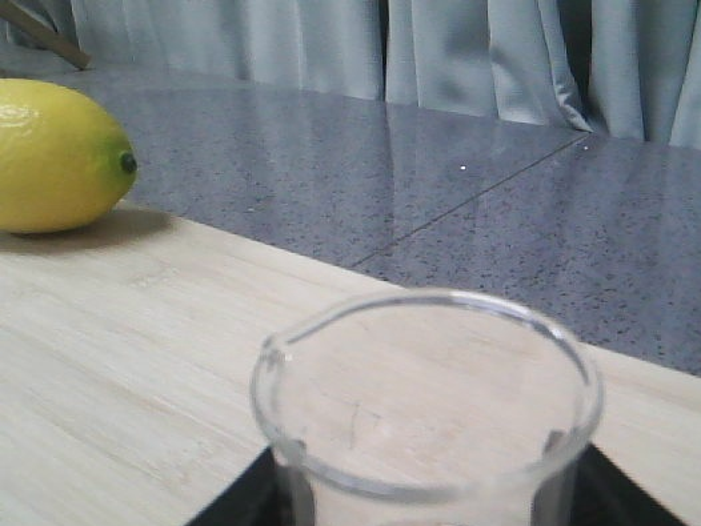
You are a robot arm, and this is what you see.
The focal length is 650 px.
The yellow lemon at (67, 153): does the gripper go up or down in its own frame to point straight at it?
up
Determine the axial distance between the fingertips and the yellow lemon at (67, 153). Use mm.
161
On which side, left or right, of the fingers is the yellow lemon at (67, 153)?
left
